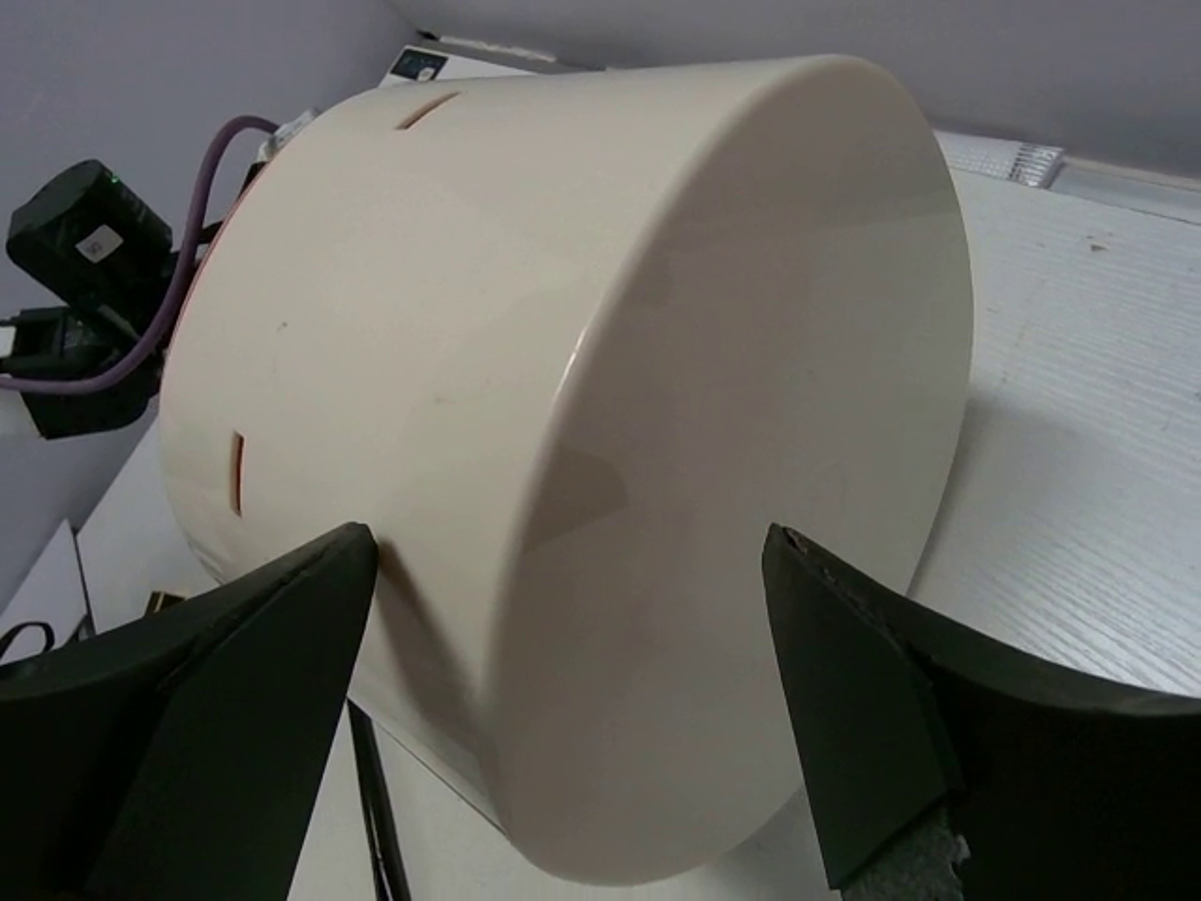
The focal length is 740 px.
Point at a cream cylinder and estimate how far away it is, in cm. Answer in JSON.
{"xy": [565, 329], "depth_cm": 12.9}
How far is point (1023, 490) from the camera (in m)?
0.306
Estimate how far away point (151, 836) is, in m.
0.076
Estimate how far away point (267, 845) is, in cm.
10.3
